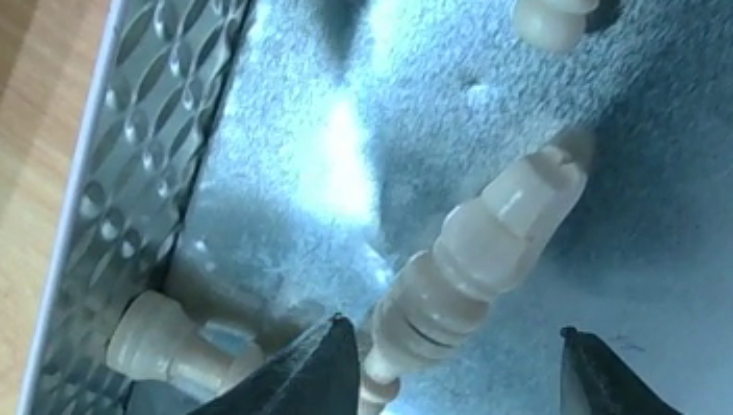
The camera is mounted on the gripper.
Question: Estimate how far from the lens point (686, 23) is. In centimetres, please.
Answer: 14 centimetres.

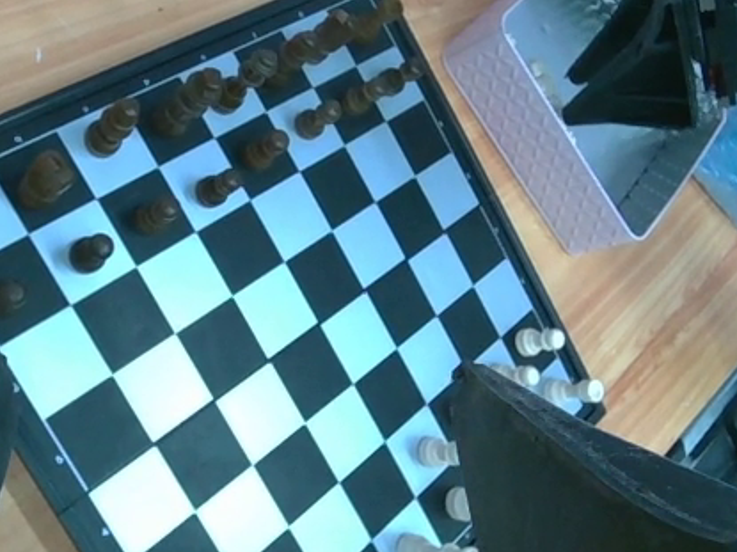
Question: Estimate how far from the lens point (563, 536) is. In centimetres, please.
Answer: 10 centimetres.

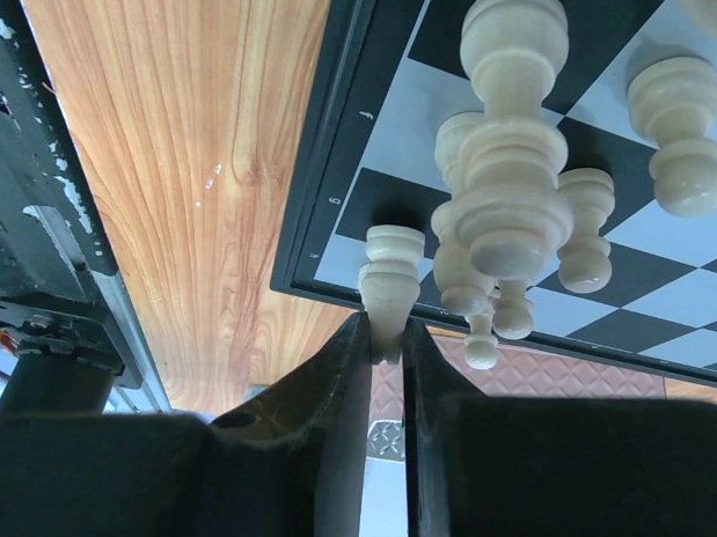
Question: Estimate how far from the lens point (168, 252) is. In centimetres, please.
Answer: 23 centimetres.

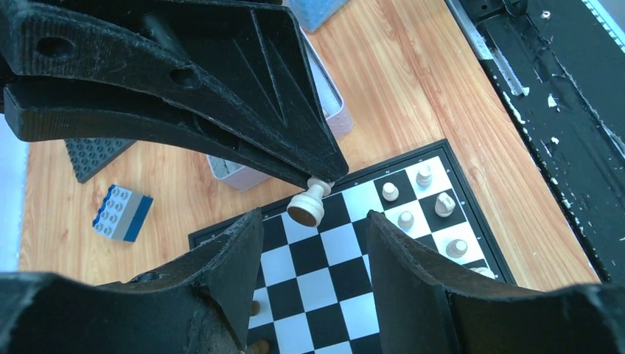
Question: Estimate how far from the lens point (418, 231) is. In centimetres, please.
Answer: 31 centimetres.

